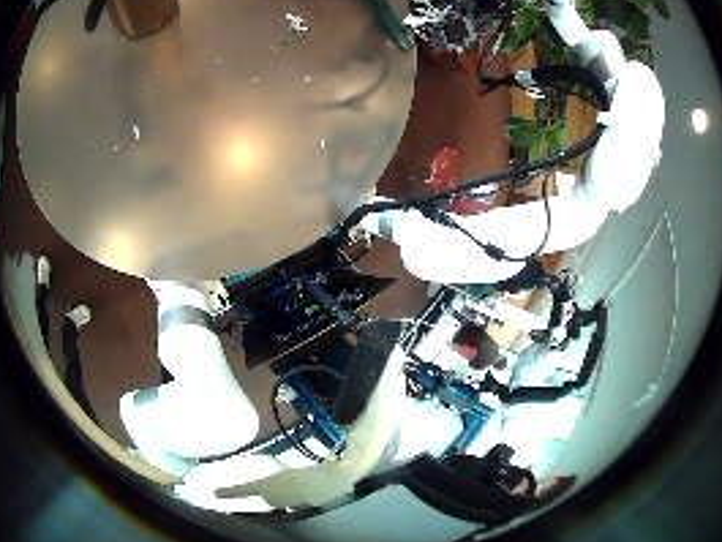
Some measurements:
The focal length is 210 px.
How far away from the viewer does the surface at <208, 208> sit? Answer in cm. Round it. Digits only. 26
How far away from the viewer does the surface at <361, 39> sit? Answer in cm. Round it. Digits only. 23
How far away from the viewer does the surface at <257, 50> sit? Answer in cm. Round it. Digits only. 16
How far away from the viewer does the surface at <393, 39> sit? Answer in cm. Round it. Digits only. 27
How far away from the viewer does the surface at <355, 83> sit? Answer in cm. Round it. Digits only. 29
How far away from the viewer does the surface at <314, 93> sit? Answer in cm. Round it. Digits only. 26
